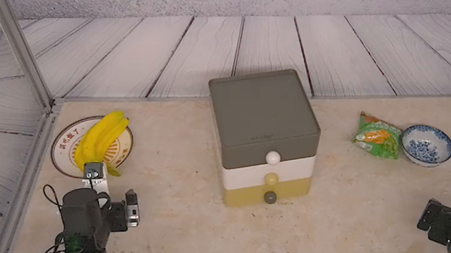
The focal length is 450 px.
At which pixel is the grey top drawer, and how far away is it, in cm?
(262, 118), 91.1 cm
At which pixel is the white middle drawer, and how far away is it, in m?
(290, 170), 0.945 m
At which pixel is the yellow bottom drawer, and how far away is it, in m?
(271, 193), 0.998 m
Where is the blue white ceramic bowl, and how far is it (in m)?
(421, 144), 1.117 m
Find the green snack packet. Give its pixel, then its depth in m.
(378, 137), 1.083 m
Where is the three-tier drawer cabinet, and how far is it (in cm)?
(266, 125), 89.6 cm
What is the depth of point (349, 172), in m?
1.08
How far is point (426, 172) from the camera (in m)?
1.08
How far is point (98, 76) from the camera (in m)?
1.22
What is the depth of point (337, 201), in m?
1.03
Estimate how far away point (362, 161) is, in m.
1.11
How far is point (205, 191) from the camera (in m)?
1.05
